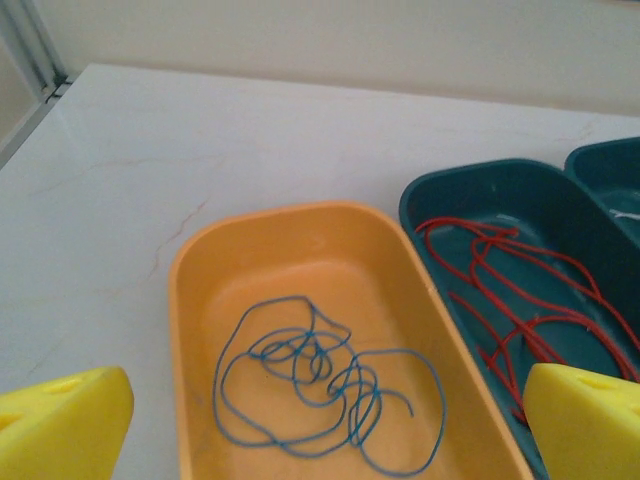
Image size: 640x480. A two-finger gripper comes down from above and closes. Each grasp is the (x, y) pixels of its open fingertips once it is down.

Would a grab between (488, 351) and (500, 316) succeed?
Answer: Yes

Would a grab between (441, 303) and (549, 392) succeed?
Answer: No

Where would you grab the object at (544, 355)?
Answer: [[453, 289], [561, 371]]

